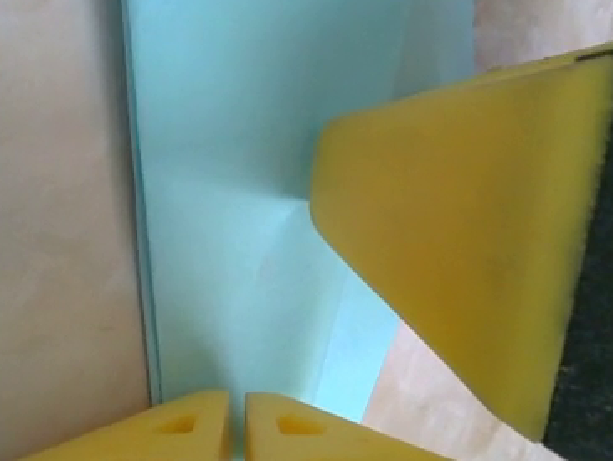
Estimate depth: the spot at pixel (x=166, y=230). -> 8.3 cm
Please report the distance between the lens and the spot at pixel (x=66, y=7). -> 6.6 cm
Measure how far the spot at pixel (x=133, y=381) and the spot at pixel (x=258, y=15) are from each other. -> 5.2 cm
If I'm looking through this camera, how far away is the spot at pixel (x=247, y=237)? -> 9.7 cm
Does the spot at pixel (x=258, y=15) appear deeper in the image than the spot at pixel (x=57, y=150)? Yes or no? -> Yes
depth from camera for the spot at pixel (x=133, y=381) -> 8.5 cm
is the camera less than 5 cm away from the spot at pixel (x=153, y=433)
Yes or no? -> No
